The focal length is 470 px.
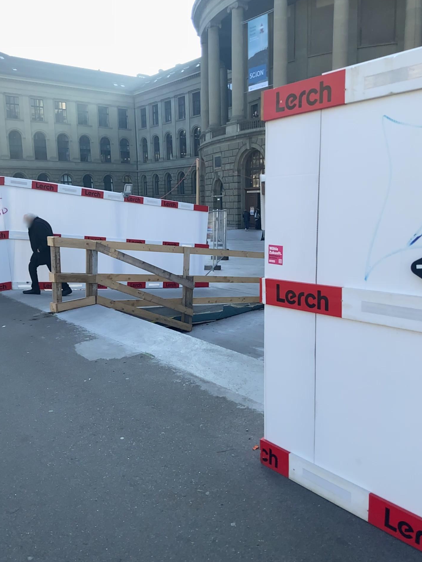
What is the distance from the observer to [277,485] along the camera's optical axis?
258 cm

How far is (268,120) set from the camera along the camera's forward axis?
2.46 meters

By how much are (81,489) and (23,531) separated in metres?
0.37

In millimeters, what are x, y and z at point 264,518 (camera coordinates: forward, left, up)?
(2322, -260, -1163)

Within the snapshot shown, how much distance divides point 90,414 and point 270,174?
2192mm

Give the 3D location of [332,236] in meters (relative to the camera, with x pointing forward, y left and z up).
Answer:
(2.27, -0.59, 0.22)

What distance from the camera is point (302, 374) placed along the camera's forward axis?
2516mm

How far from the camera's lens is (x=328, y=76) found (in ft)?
7.02

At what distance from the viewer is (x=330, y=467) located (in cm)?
243

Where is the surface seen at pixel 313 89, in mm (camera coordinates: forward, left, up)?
(2231, -486, 912)

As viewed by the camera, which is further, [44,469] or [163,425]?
[163,425]

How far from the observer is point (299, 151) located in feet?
7.75

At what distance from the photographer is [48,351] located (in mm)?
4846

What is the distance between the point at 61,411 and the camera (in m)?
3.53

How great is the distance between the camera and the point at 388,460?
2.16 meters

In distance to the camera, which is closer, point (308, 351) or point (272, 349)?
point (308, 351)

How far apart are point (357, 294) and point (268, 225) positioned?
65 cm

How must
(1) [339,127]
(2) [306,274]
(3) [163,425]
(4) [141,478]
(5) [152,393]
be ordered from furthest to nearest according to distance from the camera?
1. (5) [152,393]
2. (3) [163,425]
3. (4) [141,478]
4. (2) [306,274]
5. (1) [339,127]

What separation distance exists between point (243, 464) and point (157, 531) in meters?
0.70

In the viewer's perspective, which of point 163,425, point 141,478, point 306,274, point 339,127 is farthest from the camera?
point 163,425

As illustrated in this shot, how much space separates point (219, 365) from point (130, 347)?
41.7 inches

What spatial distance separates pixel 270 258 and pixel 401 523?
1397mm

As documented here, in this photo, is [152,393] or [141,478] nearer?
[141,478]
